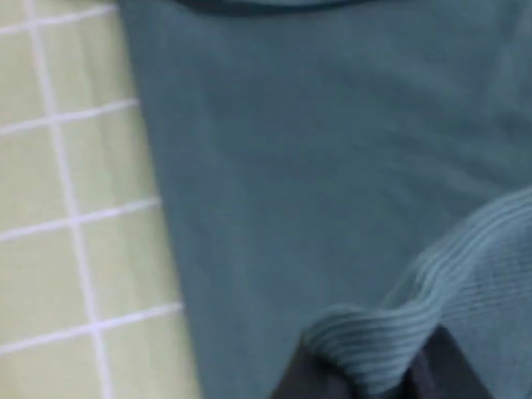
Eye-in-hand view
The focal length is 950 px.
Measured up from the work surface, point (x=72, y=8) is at 0.0 cm.
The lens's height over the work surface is 33.6 cm.
